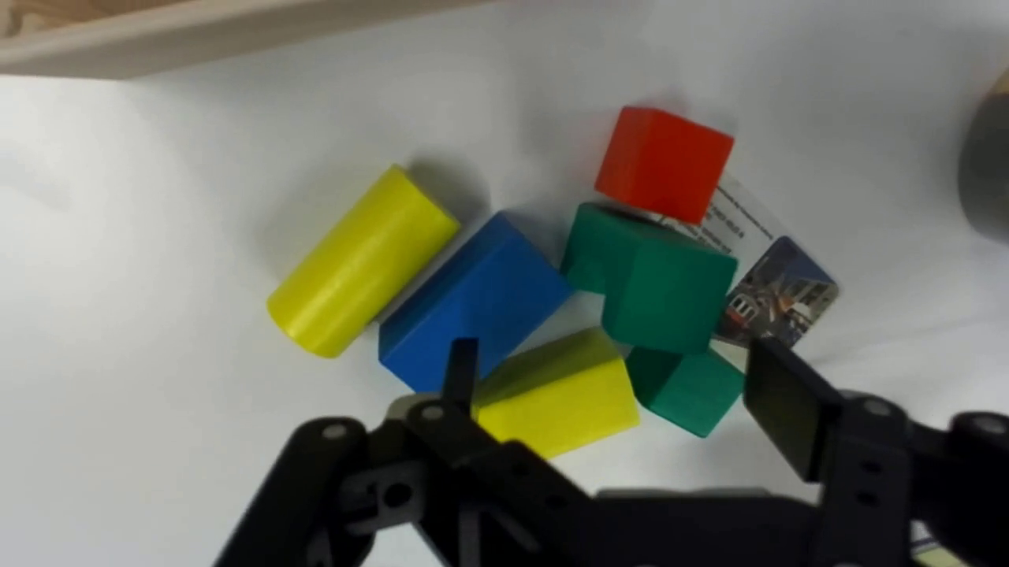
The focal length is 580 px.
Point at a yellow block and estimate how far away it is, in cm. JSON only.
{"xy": [394, 231], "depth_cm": 16.8}
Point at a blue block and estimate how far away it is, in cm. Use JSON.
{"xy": [489, 298], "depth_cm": 17.7}
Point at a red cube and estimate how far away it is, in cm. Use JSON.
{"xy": [667, 154], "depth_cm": 17.6}
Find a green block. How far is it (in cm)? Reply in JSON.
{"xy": [660, 276], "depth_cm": 15.4}
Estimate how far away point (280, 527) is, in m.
0.086
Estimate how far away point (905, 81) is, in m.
0.211
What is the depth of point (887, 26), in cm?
20.4
